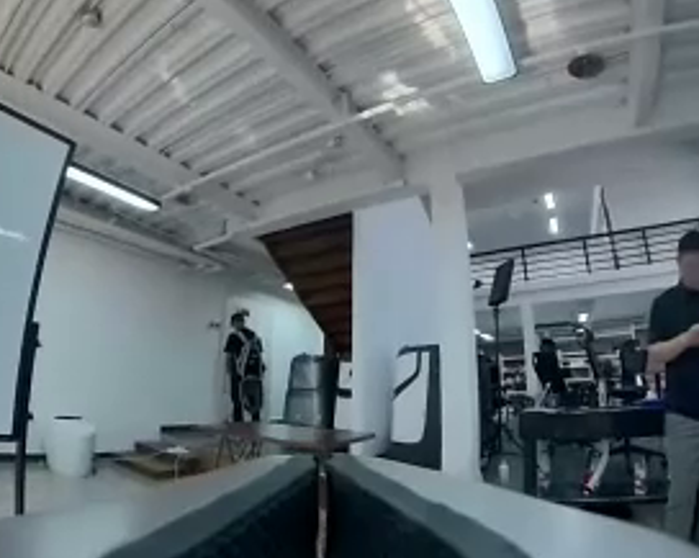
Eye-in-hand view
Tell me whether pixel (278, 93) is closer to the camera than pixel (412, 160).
yes
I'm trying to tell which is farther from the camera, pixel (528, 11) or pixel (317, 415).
pixel (317, 415)
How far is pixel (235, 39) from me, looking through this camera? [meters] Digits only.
2.01
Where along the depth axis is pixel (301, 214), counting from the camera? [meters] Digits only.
3.77
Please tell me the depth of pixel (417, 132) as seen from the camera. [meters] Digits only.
2.93
